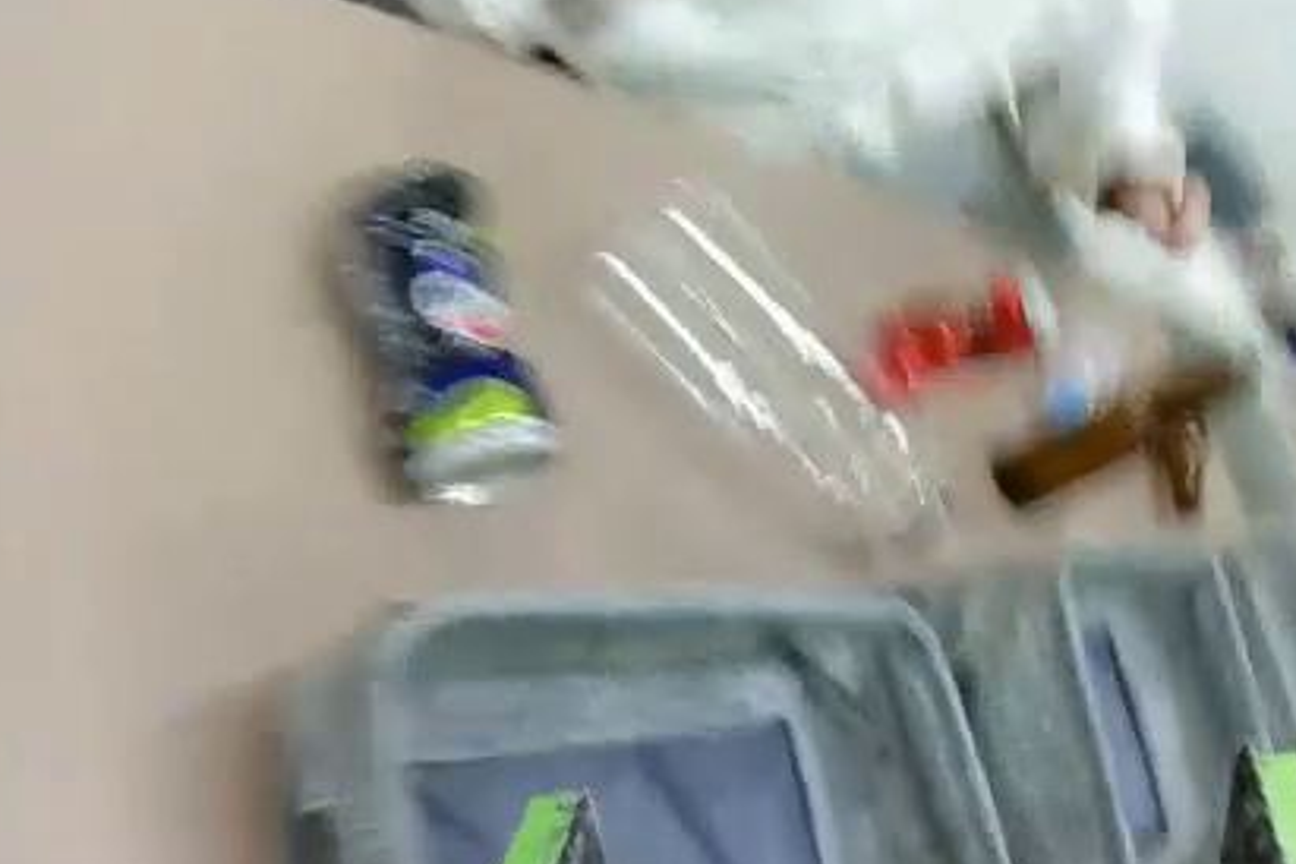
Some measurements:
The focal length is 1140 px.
How much does the can near (x=414, y=260) measure along its longest side? Approx. 135 millimeters.
What's the camera's distance to the can near (x=414, y=260)? Approx. 424 millimeters.
